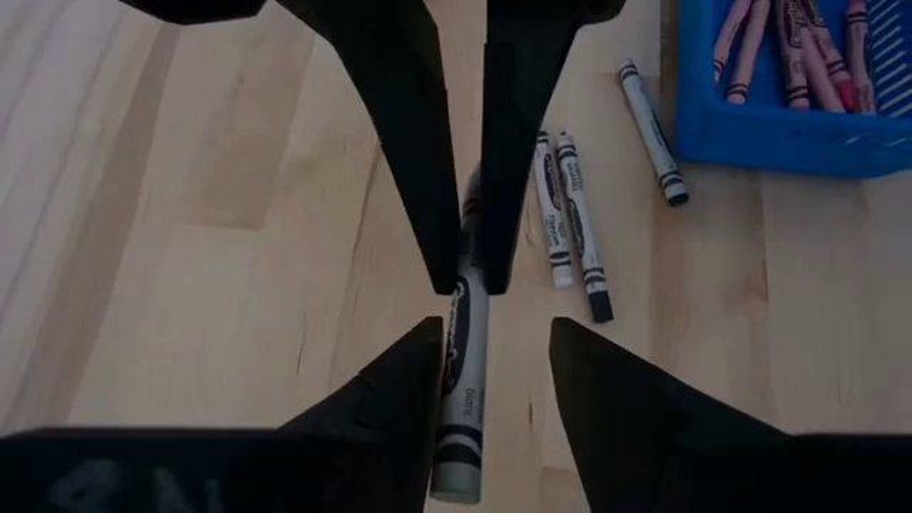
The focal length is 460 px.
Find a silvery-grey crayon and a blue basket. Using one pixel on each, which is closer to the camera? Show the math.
Silvery-grey crayon: pixel (567, 158), depth ≈ 21.4 cm
Blue basket: pixel (755, 134), depth ≈ 17.6 cm
Depths: 17.6 < 21.4
Closer: blue basket
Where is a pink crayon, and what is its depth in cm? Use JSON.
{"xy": [743, 79], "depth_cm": 21.8}
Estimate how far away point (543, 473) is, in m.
0.180
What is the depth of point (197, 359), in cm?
20.1
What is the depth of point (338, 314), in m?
0.203
